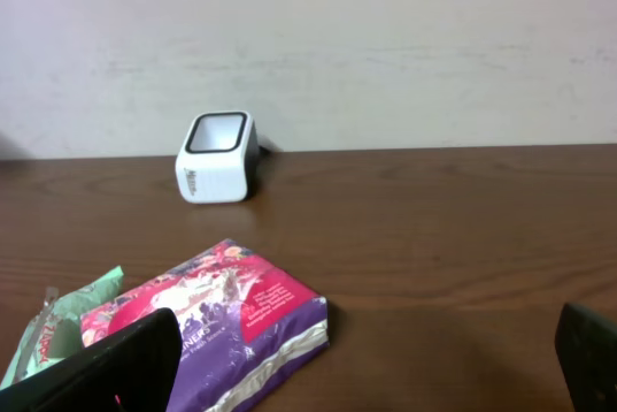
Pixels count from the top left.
Relative to the gripper, the teal packet at <51, 343> is on the left.
The up/down offset of the teal packet at <51, 343> from the tool axis, in the end effector's frame, is 0.115 meters down.
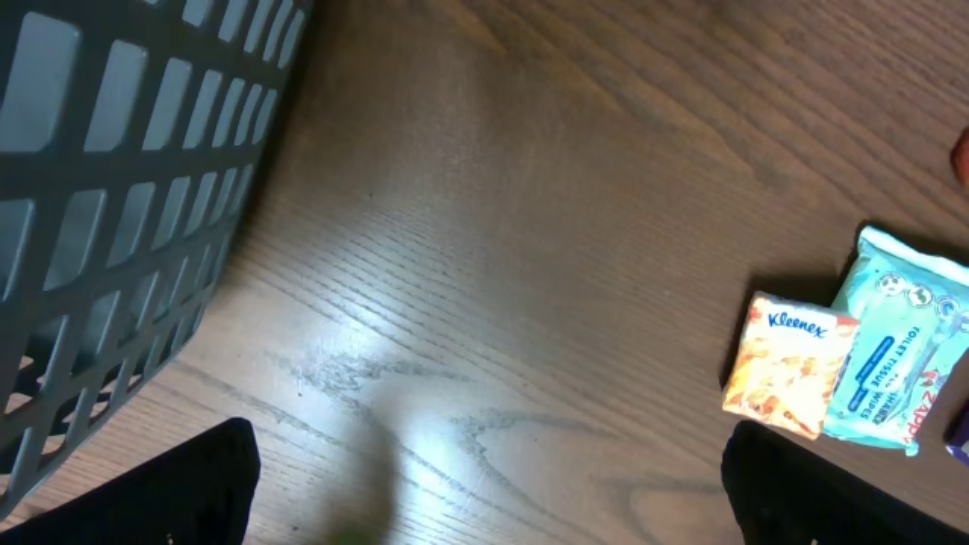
Relative to the gripper, the teal packet at <903, 294> is on the right.
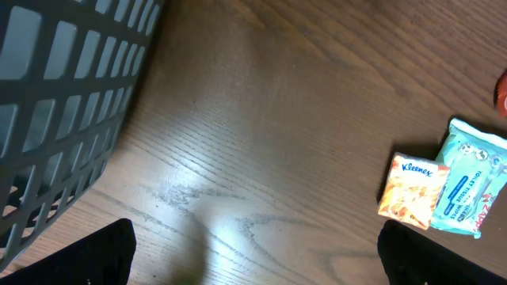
Relative to the gripper, the small packet at <417, 175> is on the right.
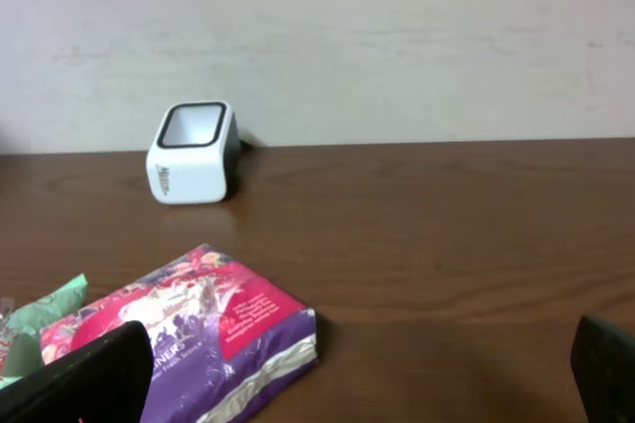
Relative to the gripper, the teal packet at <7, 360> is on the left.
